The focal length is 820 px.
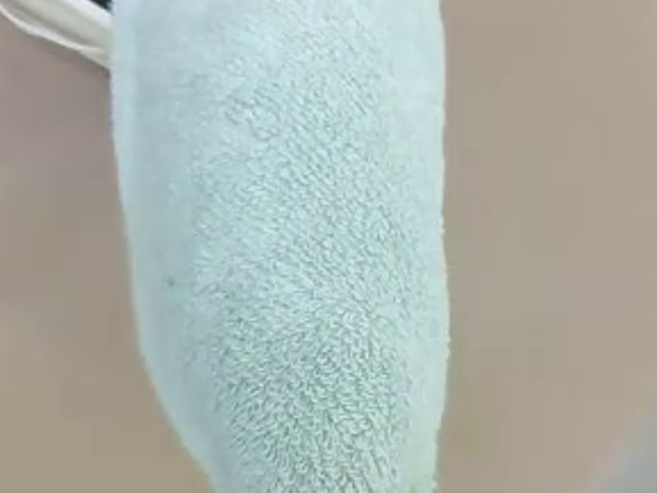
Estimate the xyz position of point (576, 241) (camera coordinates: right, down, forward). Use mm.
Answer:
(167, -4, 540)

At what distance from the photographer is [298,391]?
114 millimetres

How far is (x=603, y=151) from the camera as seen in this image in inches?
21.29

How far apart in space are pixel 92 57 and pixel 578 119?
315 millimetres

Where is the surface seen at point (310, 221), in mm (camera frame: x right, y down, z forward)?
(-3, -4, 124)

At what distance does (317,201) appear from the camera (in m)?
0.125

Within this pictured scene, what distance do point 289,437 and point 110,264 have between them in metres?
0.393

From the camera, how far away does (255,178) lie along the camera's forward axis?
12.6cm

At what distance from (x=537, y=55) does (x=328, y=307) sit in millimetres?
453

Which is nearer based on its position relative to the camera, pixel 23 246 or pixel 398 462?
pixel 398 462

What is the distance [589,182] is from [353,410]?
1.525 feet

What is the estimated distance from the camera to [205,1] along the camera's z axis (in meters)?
0.138

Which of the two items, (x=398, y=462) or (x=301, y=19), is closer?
(x=398, y=462)

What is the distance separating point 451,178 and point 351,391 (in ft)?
1.370

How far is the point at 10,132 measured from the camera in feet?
1.537

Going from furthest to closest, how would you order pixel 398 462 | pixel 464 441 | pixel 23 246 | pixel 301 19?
pixel 464 441 > pixel 23 246 > pixel 301 19 > pixel 398 462

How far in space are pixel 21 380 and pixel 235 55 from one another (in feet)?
1.312

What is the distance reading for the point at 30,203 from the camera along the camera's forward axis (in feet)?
1.552

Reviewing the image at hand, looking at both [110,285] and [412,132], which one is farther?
[110,285]

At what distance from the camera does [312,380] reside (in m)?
0.114

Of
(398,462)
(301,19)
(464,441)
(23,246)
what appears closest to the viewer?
(398,462)

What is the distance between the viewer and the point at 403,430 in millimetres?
116

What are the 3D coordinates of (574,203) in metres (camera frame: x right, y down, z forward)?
(0.165, -0.030, 0.538)
